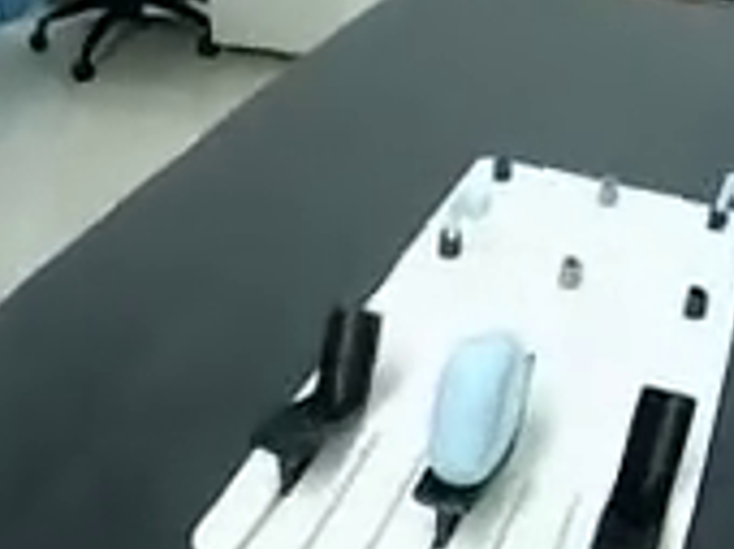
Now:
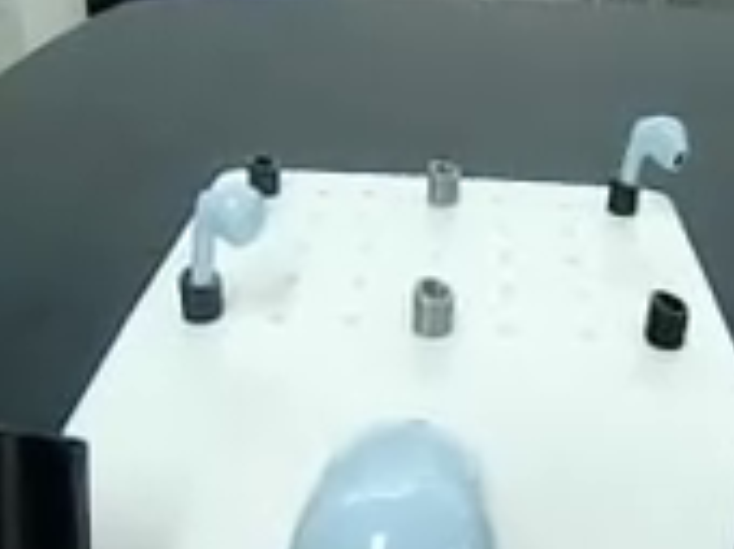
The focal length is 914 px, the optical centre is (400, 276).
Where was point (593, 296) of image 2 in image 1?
[669, 280]
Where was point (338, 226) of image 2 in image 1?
[539, 211]
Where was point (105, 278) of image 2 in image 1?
[394, 225]
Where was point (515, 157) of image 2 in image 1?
[673, 173]
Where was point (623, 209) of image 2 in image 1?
[714, 226]
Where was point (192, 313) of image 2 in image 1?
[443, 253]
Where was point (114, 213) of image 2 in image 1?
[404, 179]
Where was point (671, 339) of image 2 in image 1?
[696, 314]
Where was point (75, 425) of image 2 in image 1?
[371, 307]
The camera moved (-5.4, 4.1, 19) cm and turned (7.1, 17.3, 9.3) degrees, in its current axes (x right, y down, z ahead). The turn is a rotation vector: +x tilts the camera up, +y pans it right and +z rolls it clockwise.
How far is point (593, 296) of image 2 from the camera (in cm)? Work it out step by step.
Same point in image 1: (669, 280)
Lens distortion: too large to triangulate
Depth ≈ 25.0 cm
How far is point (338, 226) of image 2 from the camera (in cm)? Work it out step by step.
Same point in image 1: (539, 211)
Lens distortion: small
Without the rotation = (539, 211) rotated by (-7.1, -17.3, -9.3) degrees = (259, 326)
Shift in y = 326 - 226 = 100 px
Pixels from centre = 326 - 276 = 50 px
Depth = (focal length · move down - pixels from centre · move ahead) / shift = (914 · 4.1 - 50 · 19) / 100 = (3747.4 - 950) / 100 = 2797.4 / 100 = 28.0 cm
